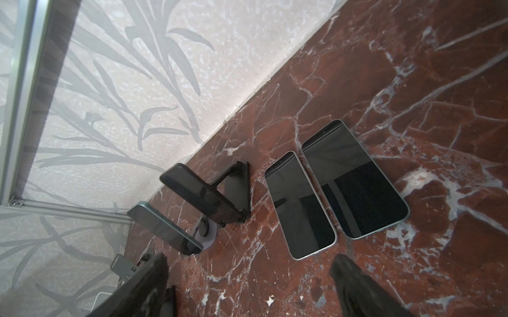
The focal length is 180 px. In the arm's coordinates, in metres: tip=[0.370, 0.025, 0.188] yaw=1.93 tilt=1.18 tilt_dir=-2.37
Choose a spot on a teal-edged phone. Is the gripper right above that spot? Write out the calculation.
Teal-edged phone: pixel (164, 229)
Going straight down, the gripper lands at: (353, 267)
Error right in the image ≈ -0.273 m
Error up in the image ≈ 0.062 m
Image right, in the arm's axes = (cos(yaw), sin(yaw)) = (cos(1.93), sin(1.93)) = (-0.352, 0.936)
Image up, in the arm's axes = (-sin(yaw), cos(yaw)) = (-0.936, -0.352)
Move = error right * image right + error up * image up = -0.273 * (-0.352, 0.936) + 0.062 * (-0.936, -0.352) = (0.038, -0.277) m
Goal = tip + move = (0.370, 0.025) + (0.038, -0.277) = (0.408, -0.252) m
Distance to move = sqrt(0.038^2 + (-0.277)^2) = 0.280 m
Lined up (within 0.02 m)? 0.280 >= 0.02, so no
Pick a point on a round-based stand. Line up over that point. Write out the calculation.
Round-based stand: pixel (207, 233)
Going straight down, the gripper lands at: (353, 267)
Error right in the image ≈ -0.285 m
Error up in the image ≈ 0.070 m
Image right, in the arm's axes = (cos(yaw), sin(yaw)) = (cos(1.93), sin(1.93)) = (-0.352, 0.936)
Image up, in the arm's axes = (-sin(yaw), cos(yaw)) = (-0.936, -0.352)
Move = error right * image right + error up * image up = -0.285 * (-0.352, 0.936) + 0.070 * (-0.936, -0.352) = (0.035, -0.291) m
Goal = tip + move = (0.370, 0.025) + (0.035, -0.291) = (0.405, -0.266) m
Distance to move = sqrt(0.035^2 + (-0.291)^2) = 0.293 m
Lined up before moving (within 0.02 m)? 0.293 >= 0.02, so no
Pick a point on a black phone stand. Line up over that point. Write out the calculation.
Black phone stand: pixel (236, 189)
Going straight down, the gripper lands at: (353, 267)
Error right in the image ≈ -0.185 m
Error up in the image ≈ 0.138 m
Image right, in the arm's axes = (cos(yaw), sin(yaw)) = (cos(1.93), sin(1.93)) = (-0.352, 0.936)
Image up, in the arm's axes = (-sin(yaw), cos(yaw)) = (-0.936, -0.352)
Move = error right * image right + error up * image up = -0.185 * (-0.352, 0.936) + 0.138 * (-0.936, -0.352) = (-0.064, -0.222) m
Goal = tip + move = (0.370, 0.025) + (-0.064, -0.222) = (0.306, -0.197) m
Distance to move = sqrt((-0.064)^2 + (-0.222)^2) = 0.231 m
Lined up before moving (within 0.02 m)? 0.231 >= 0.02, so no
